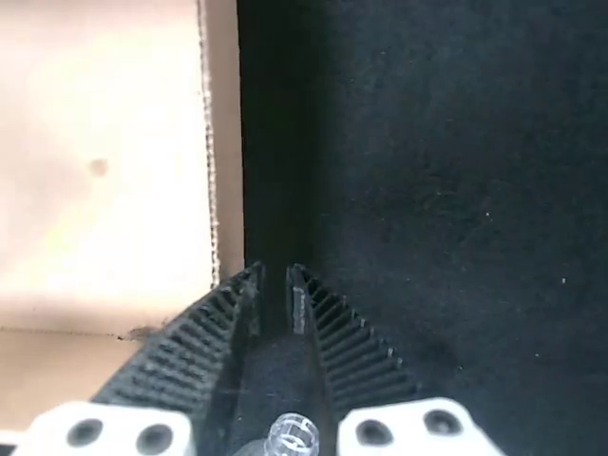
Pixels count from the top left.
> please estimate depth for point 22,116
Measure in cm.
15.1cm
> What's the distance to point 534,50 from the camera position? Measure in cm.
13.8cm
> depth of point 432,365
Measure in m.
0.167m
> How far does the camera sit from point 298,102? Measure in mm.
147mm
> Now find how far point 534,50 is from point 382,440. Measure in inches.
5.0in
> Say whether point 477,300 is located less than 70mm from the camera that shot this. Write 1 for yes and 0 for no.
0
